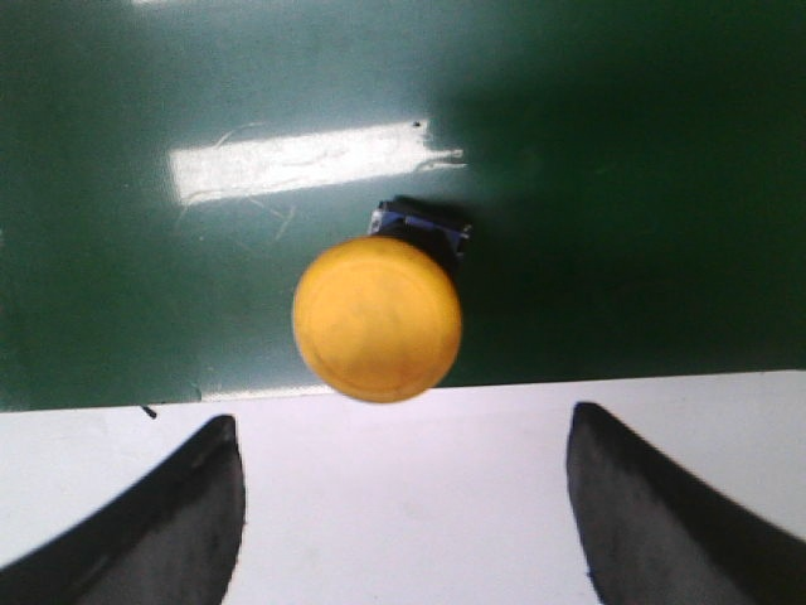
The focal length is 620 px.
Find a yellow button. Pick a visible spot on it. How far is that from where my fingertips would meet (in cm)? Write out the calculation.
Where the fingertips would meet: at (414, 458), depth ≈ 11.7 cm
Yellow button: at (375, 305), depth ≈ 14.2 cm
Forward = object depth - fingertip depth = 14.2 - 11.7 = 2.5 cm
Right of the fingertips ≈ -0.8 cm
Down from the fingertips ≈ -2.8 cm
Straight-line distance = √(forward² + right² + down²) = √(2.5² + (-0.8)² + (-2.8)²) = 3.8 cm
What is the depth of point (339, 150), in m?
0.202
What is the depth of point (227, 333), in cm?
22.4
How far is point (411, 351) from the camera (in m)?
0.142
